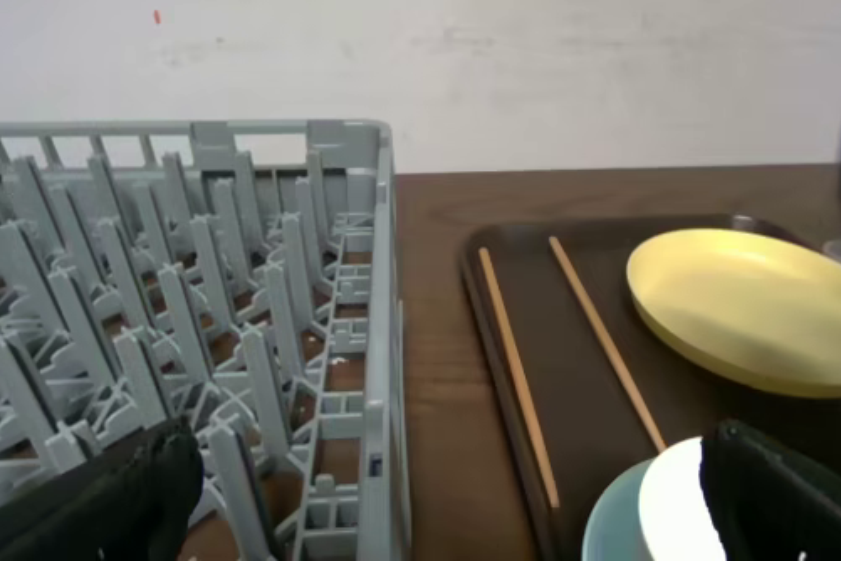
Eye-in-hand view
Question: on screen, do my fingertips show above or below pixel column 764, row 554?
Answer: above

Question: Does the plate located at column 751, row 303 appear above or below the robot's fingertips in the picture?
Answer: above

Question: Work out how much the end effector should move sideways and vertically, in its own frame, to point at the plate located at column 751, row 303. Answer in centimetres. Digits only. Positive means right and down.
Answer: [22.5, 13.3]

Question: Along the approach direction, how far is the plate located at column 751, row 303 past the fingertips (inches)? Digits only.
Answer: 10.9

